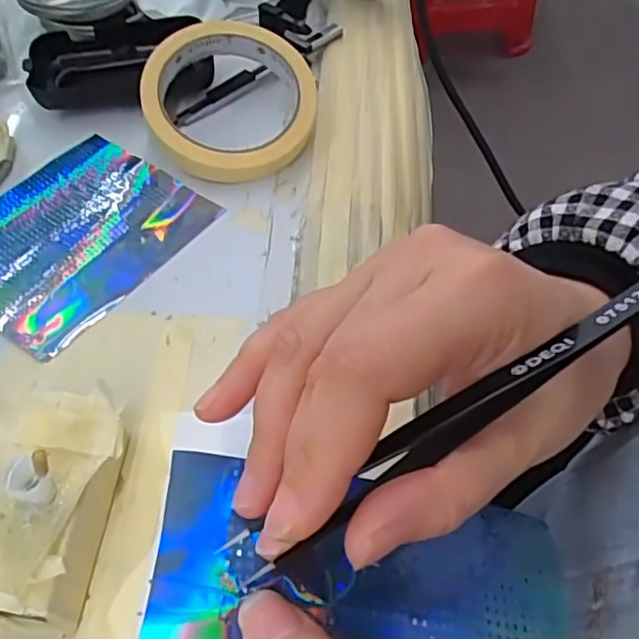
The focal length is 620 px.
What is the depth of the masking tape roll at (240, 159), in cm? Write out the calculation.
Edges: (139, 96), (317, 96)
Real span ~ 10.1 cm
Span in pixels = 317 - 139 = 178 px
Depth = focal length * real span / span in pixels = 620 * 10.1 / 178 = 35.2 cm
